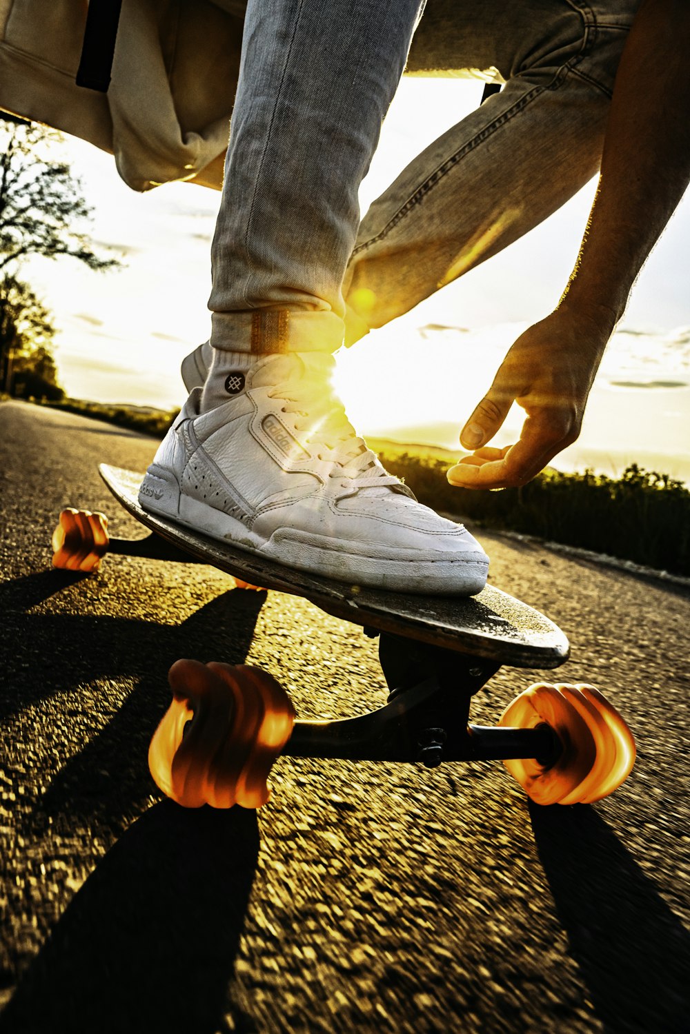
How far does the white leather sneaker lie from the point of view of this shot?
68.4 centimetres
